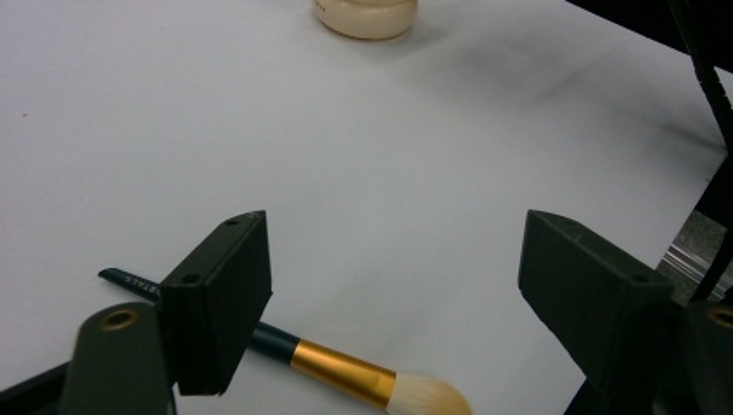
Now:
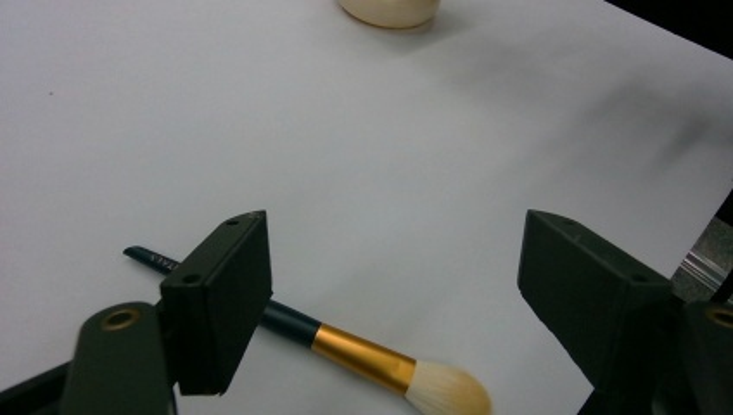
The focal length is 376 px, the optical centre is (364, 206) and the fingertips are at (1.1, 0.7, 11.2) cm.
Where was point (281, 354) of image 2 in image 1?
[259, 372]
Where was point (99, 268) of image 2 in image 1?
[74, 290]
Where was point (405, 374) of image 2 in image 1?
[385, 388]
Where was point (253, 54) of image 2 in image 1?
[233, 69]
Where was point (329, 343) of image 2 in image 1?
[307, 359]
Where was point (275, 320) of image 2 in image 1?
[254, 338]
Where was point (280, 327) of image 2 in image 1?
[259, 345]
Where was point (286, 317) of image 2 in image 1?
[264, 334]
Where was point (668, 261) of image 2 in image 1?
[651, 255]
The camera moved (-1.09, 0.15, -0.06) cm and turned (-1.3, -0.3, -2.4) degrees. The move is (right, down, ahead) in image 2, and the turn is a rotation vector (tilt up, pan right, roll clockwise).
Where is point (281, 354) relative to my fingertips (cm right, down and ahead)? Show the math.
In image 1: (259, 372)
Lens distortion: small
Without the rotation = (259, 372) rotated by (1.3, 0.3, 2.4) degrees = (256, 357)
Shift in x = 256 - 281 = -25 px
Pixels from centre = 256 - 364 = -108 px
Depth = (focal length × move right - pixels from centre × move ahead) / shift = (376 × (-1.09) - (-108) × (-0.06)) / (-25) = (-409.84 - 6.48) / (-25) = -416.32 / (-25) = 16.7 cm
Right of the camera = (x - centre x) × depth / focal length = (281 - 364) × 16.7 / 376 = -3.7 cm
Down from the camera = (y - centre y) × depth / focal length = (354 - 206) × 16.7 / 376 = 6.6 cm
Offset = (right, down, depth) - fingertips = (-3.7, 6.6, 16.7) - (1.1, 0.7, 11.2) = (-4.8, 5.9, 5.5) cm
Between the fingers? no
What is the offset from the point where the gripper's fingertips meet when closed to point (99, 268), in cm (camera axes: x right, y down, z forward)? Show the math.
In image 1: (74, 290)
Lens distortion: small
Without the rotation = (74, 290) rotated by (1.3, 0.3, 2.4) degrees = (75, 269)
Shift in x = 75 - 99 = -24 px
Pixels from centre = 75 - 364 = -289 px
Depth = (focal length × move right - pixels from centre × move ahead) / shift = (376 × (-1.09) - (-289) × (-0.06)) / (-24) = (-409.84 - 17.34) / (-24) = -427.18 / (-24) = 17.8 cm
Right of the camera ≈ -12.7 cm
Down from the camera ≈ 3.0 cm
Offset = (right, down, depth) - fingertips = (-12.7, 3.0, 17.8) - (1.1, 0.7, 11.2) = (-13.8, 2.3, 6.6) cm
Between the fingers? no
